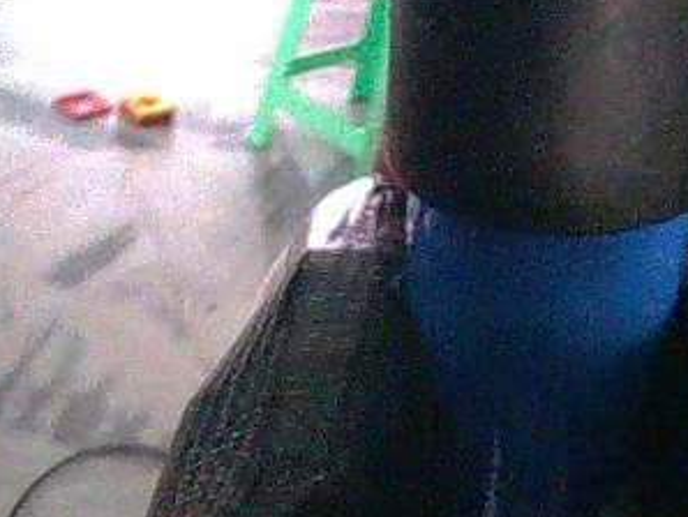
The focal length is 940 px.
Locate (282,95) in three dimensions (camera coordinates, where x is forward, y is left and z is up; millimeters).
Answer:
(1462, 94, 254)

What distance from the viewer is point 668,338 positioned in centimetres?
6.9

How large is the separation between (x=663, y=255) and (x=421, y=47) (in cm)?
2.2

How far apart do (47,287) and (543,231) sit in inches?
49.10

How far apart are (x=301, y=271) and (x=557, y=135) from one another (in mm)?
25

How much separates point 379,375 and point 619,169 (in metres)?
0.022

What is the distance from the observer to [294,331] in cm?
6.8

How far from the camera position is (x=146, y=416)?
1.110 metres

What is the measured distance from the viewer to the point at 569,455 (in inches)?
2.87

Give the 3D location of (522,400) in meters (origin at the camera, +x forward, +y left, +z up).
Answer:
(0.069, -0.013, -0.010)

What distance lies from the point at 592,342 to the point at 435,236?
13 mm

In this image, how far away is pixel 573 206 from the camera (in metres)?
0.060

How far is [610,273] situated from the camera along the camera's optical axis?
0.063 m

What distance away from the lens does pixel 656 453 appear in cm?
7.3

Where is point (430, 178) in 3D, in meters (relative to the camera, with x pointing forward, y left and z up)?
(0.064, -0.006, 0.005)

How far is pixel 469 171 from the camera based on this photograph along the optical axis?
61mm

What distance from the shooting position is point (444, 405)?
72 millimetres
